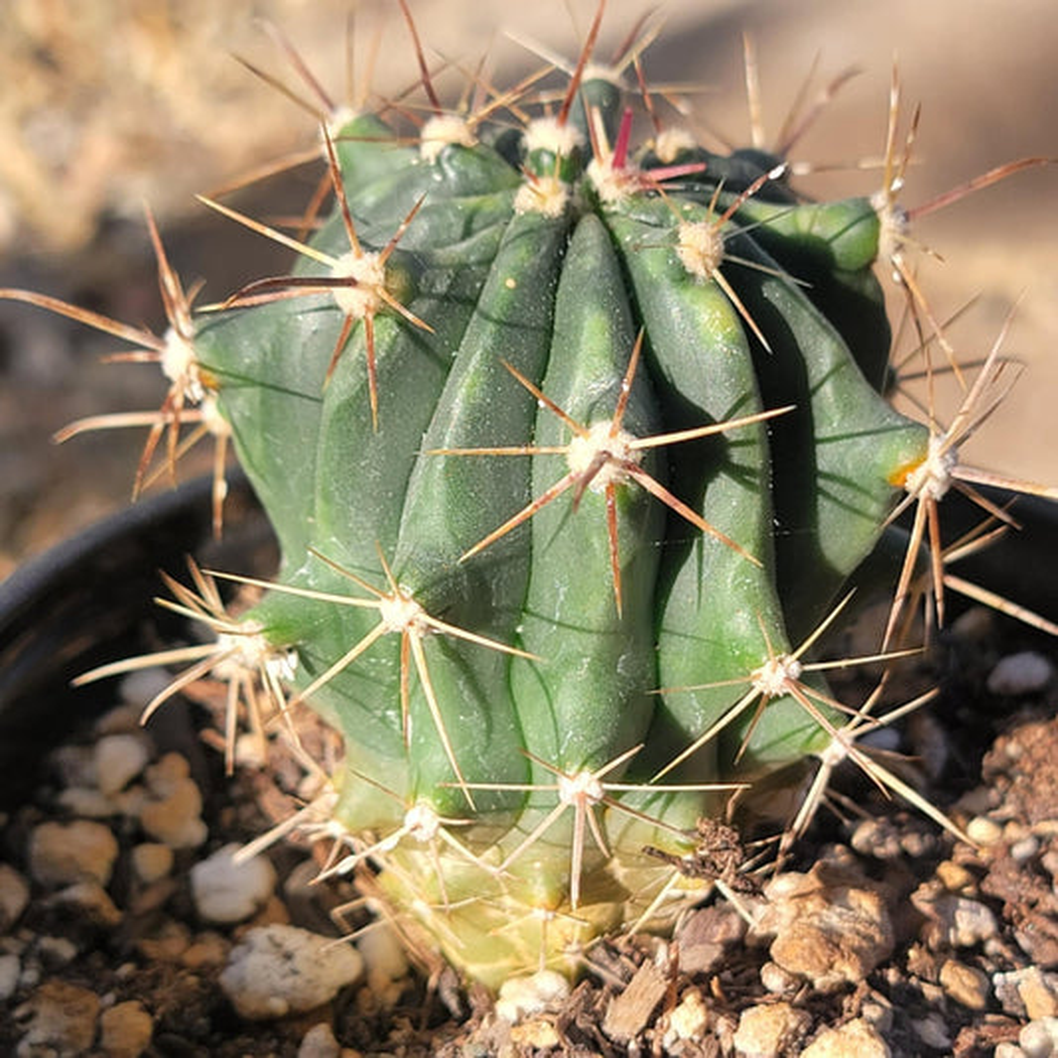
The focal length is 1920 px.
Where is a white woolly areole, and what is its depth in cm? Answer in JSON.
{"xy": [890, 227], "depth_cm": 12.4}
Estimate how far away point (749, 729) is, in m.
0.12
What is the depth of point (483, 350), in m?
0.12
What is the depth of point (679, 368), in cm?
11.6
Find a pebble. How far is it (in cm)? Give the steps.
Position in the image: (286, 971)
Edges: (221, 981), (362, 959)
Size in the image = √((362 − 221)² + (981 − 959)²) = 143 px
Physical size ≈ 1.0 cm
Depth = focal length × physical size ÷ size in the image = 1920 × 1.0 ÷ 143 = 13.4 cm
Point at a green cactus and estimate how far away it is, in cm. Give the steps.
Position in the image: (554, 501)
Edges: (515, 969), (586, 48)
Size in the image = √((586 − 515)² + (969 − 48)²) = 924 px
Physical size ≈ 5.8 cm
Depth = focal length × physical size ÷ size in the image = 1920 × 5.8 ÷ 924 = 12.1 cm
